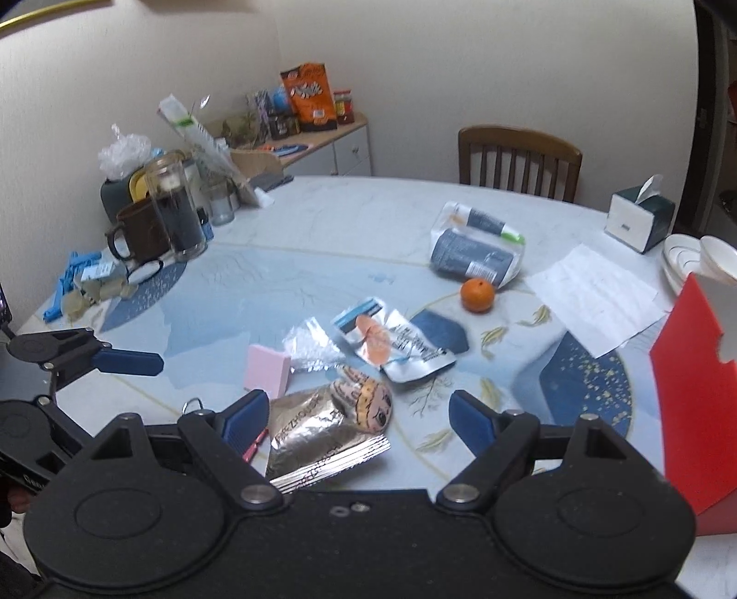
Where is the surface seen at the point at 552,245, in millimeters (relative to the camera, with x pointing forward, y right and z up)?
(447, 282, 104)

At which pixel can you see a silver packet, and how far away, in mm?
(392, 341), 316 mm

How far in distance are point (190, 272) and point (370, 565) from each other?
53.4cm

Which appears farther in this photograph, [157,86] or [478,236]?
[157,86]

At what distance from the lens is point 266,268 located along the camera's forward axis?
46.8 centimetres

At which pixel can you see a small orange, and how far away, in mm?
(477,295), 344 mm

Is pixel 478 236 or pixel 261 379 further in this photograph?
pixel 478 236

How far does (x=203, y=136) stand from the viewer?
52.3 centimetres

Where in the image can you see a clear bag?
(475,253)

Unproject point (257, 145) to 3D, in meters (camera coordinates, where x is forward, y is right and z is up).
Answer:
(1.013, -0.350, 0.568)

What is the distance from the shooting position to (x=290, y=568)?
37mm

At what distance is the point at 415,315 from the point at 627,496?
324 millimetres

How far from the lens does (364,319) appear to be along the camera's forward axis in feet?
1.12

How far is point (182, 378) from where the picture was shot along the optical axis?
0.32 metres

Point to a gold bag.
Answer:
(322,437)

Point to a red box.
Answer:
(696, 392)

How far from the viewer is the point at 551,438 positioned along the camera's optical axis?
3.18 inches

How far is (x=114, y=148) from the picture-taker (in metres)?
0.53

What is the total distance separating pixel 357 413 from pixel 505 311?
0.21 m

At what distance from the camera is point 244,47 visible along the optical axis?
89.9 centimetres

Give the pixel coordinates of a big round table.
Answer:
(322,217)

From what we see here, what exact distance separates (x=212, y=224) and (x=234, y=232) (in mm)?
77

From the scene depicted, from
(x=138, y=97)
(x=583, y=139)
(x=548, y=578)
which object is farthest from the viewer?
(x=583, y=139)
